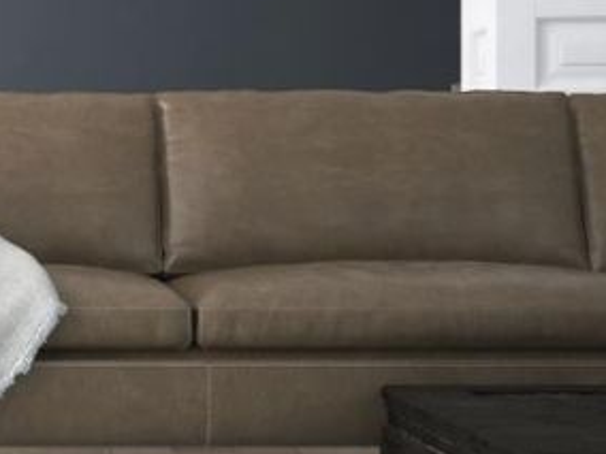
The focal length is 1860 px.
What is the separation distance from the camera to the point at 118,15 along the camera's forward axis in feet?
21.5

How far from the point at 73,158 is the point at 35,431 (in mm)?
852

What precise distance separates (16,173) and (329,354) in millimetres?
913

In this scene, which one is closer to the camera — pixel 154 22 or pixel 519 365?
pixel 519 365

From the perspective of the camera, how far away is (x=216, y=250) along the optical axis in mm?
3909

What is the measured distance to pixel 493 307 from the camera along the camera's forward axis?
3394 millimetres

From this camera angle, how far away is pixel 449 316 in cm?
338

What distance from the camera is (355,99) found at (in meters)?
4.13

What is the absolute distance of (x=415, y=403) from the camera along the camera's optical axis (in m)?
2.98

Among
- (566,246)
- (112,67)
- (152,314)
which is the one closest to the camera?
(152,314)

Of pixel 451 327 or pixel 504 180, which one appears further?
pixel 504 180

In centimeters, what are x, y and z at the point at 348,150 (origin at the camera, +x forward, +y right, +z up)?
(403, 10, 16)

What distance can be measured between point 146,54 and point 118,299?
3312 millimetres

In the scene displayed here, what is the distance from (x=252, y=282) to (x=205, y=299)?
0.35ft

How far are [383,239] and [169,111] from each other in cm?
55

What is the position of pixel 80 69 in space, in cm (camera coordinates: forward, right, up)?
(654, -78, 56)

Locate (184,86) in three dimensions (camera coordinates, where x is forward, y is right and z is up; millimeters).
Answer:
(6523, -413, 491)

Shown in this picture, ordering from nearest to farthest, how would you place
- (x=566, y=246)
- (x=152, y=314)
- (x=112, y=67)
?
(x=152, y=314)
(x=566, y=246)
(x=112, y=67)

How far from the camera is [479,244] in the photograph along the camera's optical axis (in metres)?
3.98

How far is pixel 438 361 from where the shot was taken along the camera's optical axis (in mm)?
3396

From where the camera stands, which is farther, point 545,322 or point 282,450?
point 282,450

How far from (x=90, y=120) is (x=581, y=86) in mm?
1639

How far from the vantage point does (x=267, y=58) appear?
6.56 metres
